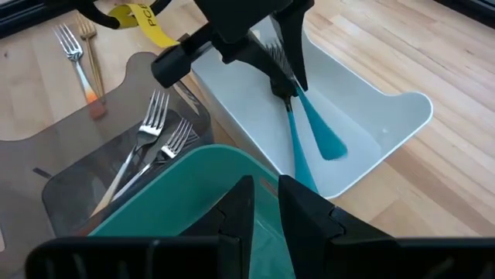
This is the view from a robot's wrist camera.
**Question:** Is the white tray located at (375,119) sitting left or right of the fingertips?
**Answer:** Right.

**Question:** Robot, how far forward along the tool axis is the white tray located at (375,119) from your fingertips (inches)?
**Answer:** 6.1in.

